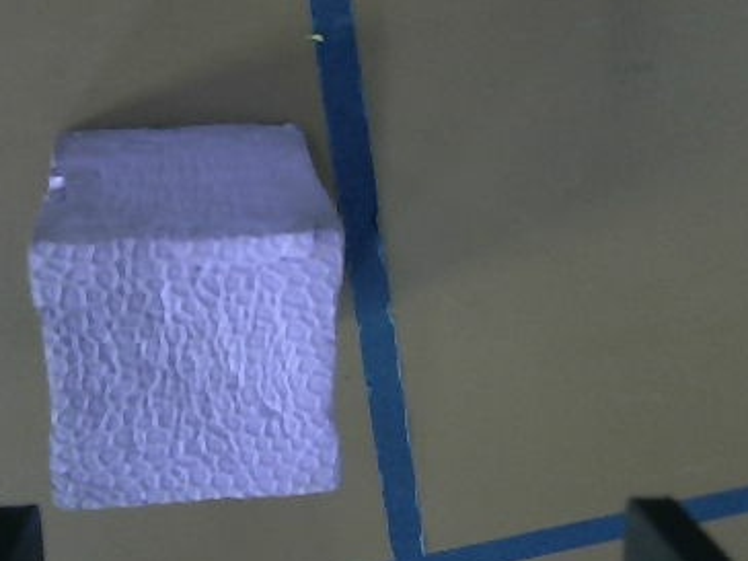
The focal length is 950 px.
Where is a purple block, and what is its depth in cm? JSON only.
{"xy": [188, 321], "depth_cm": 17.7}
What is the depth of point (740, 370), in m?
0.268
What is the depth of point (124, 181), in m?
0.199
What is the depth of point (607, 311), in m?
0.257
